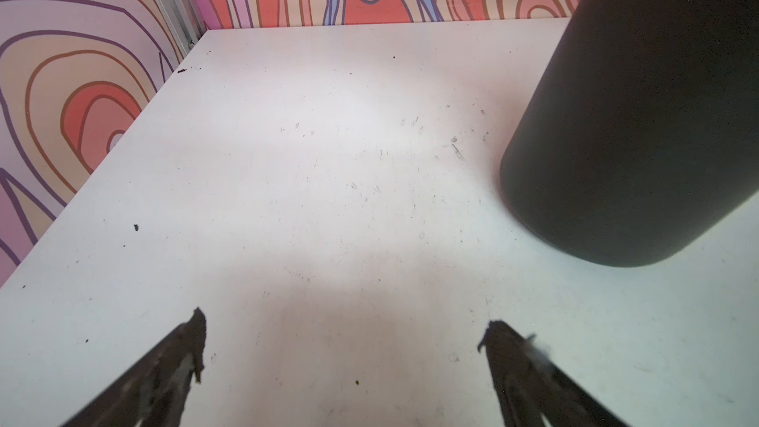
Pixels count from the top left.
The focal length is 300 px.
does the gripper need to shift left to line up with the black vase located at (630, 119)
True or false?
false
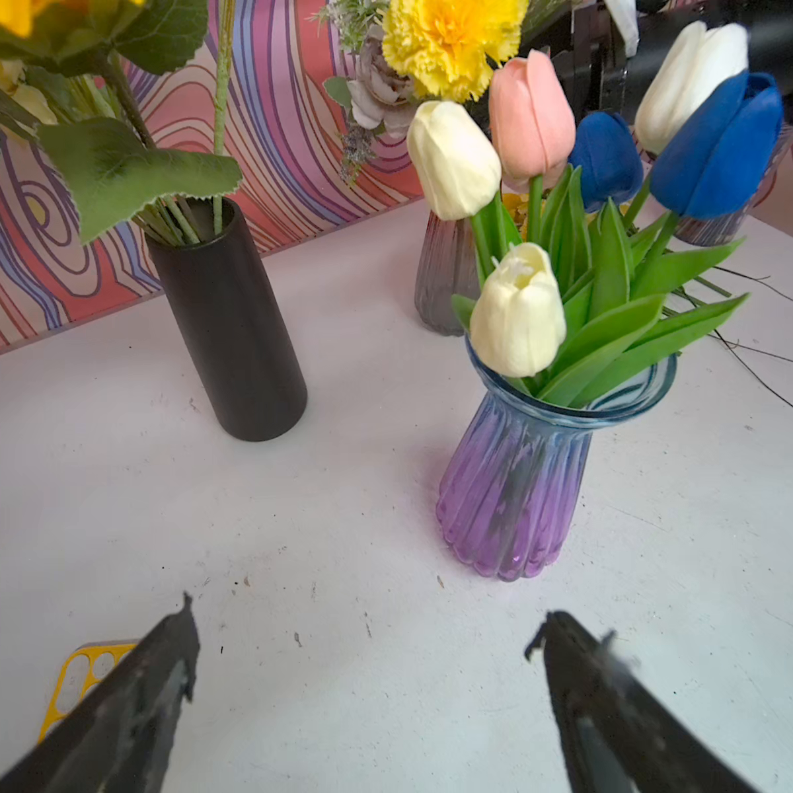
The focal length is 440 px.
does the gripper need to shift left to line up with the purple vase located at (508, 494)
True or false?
false
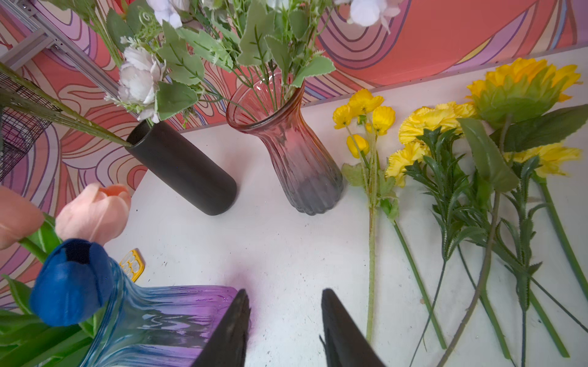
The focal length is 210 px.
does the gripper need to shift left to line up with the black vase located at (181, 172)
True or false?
true
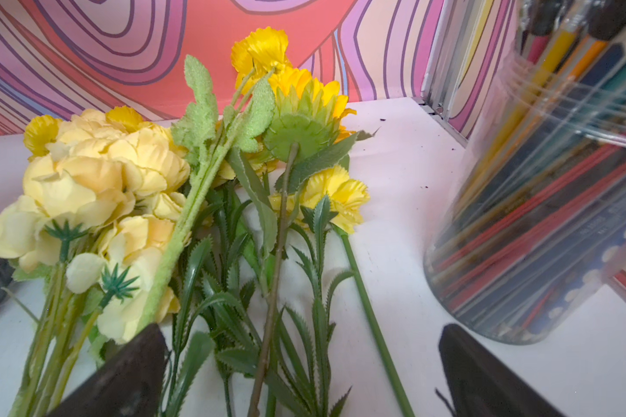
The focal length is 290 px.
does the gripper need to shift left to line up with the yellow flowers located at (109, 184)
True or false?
true
